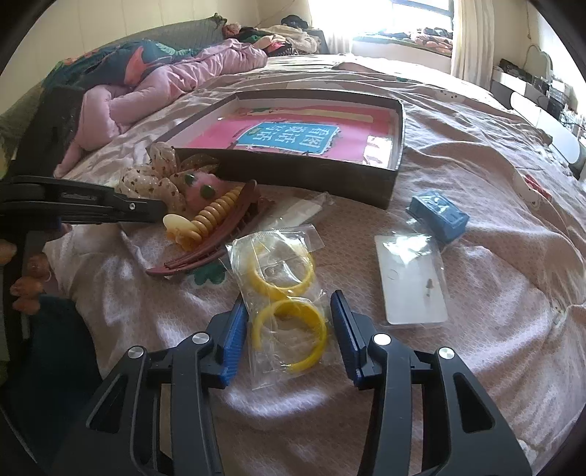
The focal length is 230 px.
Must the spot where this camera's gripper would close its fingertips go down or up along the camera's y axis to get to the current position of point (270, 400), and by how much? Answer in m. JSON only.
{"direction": "down", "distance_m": 0.035}

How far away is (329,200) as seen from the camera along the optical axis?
6.90 inches

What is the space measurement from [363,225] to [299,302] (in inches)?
3.22

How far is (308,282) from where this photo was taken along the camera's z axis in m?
0.115

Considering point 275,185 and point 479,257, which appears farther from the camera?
point 275,185

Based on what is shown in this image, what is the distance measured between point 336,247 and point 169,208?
148mm

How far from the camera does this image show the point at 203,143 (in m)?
0.292

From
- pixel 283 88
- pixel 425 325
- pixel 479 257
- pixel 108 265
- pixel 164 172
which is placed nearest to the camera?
pixel 425 325

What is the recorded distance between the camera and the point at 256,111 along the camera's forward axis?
35.7 cm

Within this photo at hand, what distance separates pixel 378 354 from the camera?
0.069 metres

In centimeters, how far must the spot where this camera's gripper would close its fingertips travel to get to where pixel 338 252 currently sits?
4.5

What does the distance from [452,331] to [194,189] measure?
0.216 metres

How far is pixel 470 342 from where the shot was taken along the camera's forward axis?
90 millimetres

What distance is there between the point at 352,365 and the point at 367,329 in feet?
0.063

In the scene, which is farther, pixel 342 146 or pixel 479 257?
pixel 342 146

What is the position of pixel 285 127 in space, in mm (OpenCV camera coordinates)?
(-8, -158, 287)

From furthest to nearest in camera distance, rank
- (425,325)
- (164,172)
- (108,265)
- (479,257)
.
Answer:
(164,172), (108,265), (479,257), (425,325)

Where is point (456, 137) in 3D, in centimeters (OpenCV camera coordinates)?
(23.7, -14.9, 23.3)

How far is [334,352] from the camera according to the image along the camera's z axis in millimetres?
100

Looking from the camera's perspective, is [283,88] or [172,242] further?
[283,88]

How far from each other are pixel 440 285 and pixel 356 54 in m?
2.873

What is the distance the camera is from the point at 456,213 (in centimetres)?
12.8

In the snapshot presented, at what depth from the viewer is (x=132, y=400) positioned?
4.1cm

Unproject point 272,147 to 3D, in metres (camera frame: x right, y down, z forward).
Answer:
(-0.022, -0.110, 0.249)

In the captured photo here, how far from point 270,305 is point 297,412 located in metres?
0.054

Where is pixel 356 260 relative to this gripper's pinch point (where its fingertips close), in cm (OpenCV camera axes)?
(4.1, -2.3, 1.2)

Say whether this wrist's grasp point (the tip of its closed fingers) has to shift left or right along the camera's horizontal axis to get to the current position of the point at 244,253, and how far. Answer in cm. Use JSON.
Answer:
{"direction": "left", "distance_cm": 2.7}
